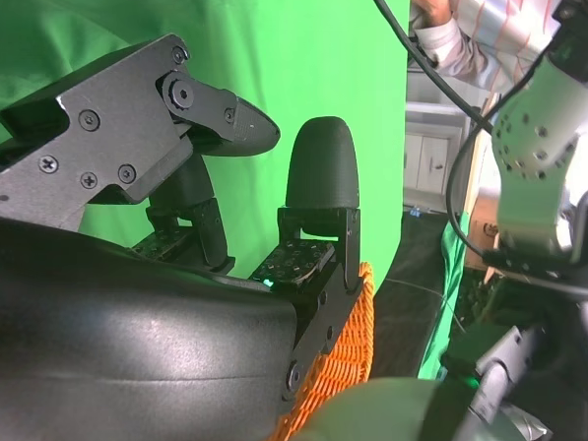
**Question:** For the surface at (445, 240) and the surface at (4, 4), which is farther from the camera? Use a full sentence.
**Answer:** Looking at the surface at (445, 240) and the surface at (4, 4), the one further back is the surface at (445, 240).

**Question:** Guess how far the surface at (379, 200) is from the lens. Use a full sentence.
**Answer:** The surface at (379, 200) has a depth from the camera of 62.8 cm.

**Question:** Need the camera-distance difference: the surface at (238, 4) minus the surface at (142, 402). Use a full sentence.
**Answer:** Taking the surface at (142, 402) as the reference, the surface at (238, 4) is farther away by 17.7 cm.

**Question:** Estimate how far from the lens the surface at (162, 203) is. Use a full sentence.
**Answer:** The z-distance from the camera to the surface at (162, 203) is 16.8 cm.

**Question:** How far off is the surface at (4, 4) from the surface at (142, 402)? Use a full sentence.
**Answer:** The surface at (4, 4) lies at a distance from the surface at (142, 402) of about 15.4 cm.

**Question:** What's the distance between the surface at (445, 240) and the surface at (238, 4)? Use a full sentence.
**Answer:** As the crow flies, the surface at (445, 240) to the surface at (238, 4) is 105.0 cm.

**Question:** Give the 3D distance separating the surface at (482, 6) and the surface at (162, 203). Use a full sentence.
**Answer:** The vector from the surface at (482, 6) to the surface at (162, 203) has a length of 84.6 cm.

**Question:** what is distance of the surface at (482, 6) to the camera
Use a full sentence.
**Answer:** The estimated depth of the surface at (482, 6) from the camera is 75.2 cm.

